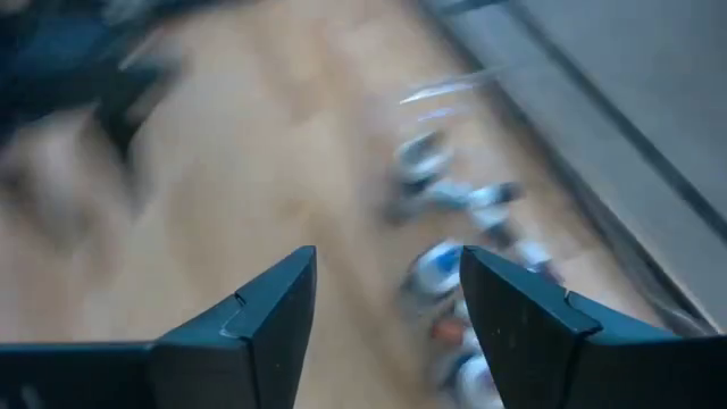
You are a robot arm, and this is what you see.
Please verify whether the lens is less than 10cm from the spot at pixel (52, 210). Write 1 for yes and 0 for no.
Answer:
0
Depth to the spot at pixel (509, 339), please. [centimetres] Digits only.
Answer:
7.9
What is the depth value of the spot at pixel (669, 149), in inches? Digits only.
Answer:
37.2
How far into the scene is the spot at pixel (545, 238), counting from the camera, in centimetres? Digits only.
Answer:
34.7
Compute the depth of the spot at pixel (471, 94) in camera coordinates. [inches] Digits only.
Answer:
16.2
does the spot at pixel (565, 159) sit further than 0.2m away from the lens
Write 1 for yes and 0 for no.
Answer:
1
